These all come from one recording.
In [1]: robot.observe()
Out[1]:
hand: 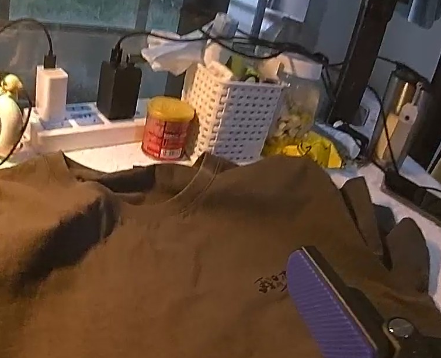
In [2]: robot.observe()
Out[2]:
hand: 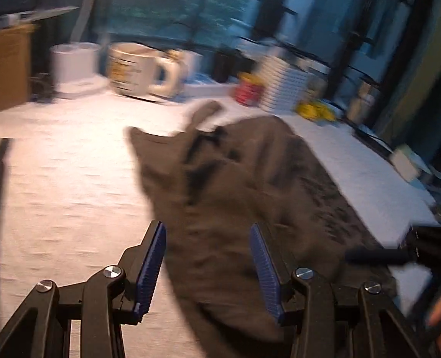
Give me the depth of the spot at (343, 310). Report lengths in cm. Depth: 6.5 centimeters.
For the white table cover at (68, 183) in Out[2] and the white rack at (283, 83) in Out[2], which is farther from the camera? The white rack is the more distant one.
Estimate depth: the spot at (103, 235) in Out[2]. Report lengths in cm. Somewhere near 18.6 centimeters.
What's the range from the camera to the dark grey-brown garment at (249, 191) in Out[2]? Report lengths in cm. 23.3 centimeters or so.
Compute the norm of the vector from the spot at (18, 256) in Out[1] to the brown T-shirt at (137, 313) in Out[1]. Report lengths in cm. Estimated: 9.4 centimeters.
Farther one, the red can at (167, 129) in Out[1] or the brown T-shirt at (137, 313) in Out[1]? The red can is further away.
